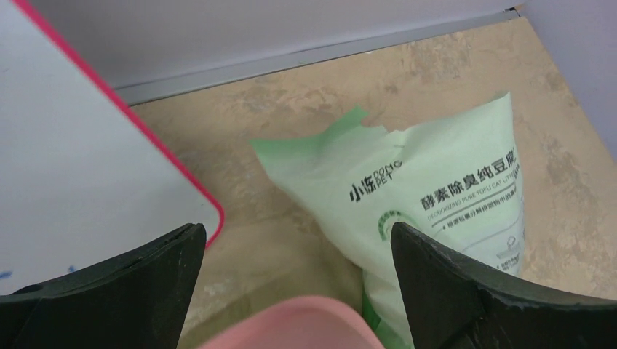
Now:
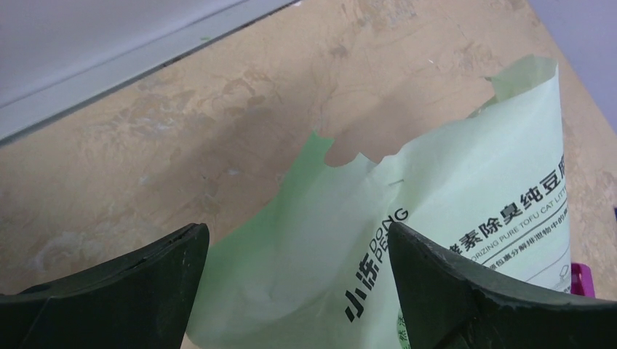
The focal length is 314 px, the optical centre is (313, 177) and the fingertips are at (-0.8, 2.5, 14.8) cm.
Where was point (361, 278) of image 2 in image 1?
[363, 185]
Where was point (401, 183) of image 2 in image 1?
[402, 148]
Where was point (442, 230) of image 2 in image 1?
[423, 182]
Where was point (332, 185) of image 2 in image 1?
[360, 135]
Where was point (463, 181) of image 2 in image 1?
[440, 152]
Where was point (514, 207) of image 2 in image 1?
[472, 177]
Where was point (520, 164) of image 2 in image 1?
[479, 149]
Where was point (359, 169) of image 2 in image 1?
[379, 132]
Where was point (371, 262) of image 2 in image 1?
[372, 182]
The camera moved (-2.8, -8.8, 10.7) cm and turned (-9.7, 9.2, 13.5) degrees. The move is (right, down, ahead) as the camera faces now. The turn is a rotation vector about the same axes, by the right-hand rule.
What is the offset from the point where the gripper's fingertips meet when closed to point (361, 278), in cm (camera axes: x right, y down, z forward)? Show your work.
Same point in image 1: (363, 185)
Lens distortion: small
Corrected for the turn = (363, 185) rotated by (9.7, -9.2, -13.5) degrees = (307, 126)
Shift in y = 126 - 278 = -152 px
Pixels from centre = 126 - 177 = -51 px
Depth = (focal length * move down - pixels from centre * move ahead) / shift = (314 * (-8.8) - (-51) * 10.7) / (-152) = (-2763.2 - (-545.7)) / (-152) = -2217.5 / (-152) = 14.6 cm
Right of the camera = (x - centre x) * depth / focal length = (361 - 313) * 14.6 / 314 = 2.2 cm
Down from the camera = (y - centre y) * depth / focal length = (278 - 177) * 14.6 / 314 = 4.7 cm
Offset = (right, down, depth) - fingertips = (2.2, 4.7, 14.6) - (-0.8, 2.5, 14.8) = (3.0, 2.2, -0.2) cm
Between the fingers? maybe
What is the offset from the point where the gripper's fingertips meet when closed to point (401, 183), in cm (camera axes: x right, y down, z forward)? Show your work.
Same point in image 1: (402, 148)
Lens distortion: small
Corrected for the turn = (402, 148) rotated by (9.7, -9.2, -13.5) degrees = (337, 81)
Shift in y = 81 - 183 = -102 px
Pixels from centre = 81 - 177 = -96 px
Depth = (focal length * move down - pixels from centre * move ahead) / shift = (314 * (-8.8) - (-96) * 10.7) / (-102) = (-2763.2 - (-1027.2)) / (-102) = -1736 / (-102) = 17.0 cm
Right of the camera = (x - centre x) * depth / focal length = (401 - 313) * 17.0 / 314 = 4.8 cm
Down from the camera = (y - centre y) * depth / focal length = (183 - 177) * 17.0 / 314 = 0.3 cm
Offset = (right, down, depth) - fingertips = (4.8, 0.3, 17.0) - (-0.8, 2.5, 14.8) = (5.6, -2.2, 2.2) cm
Between the fingers? no
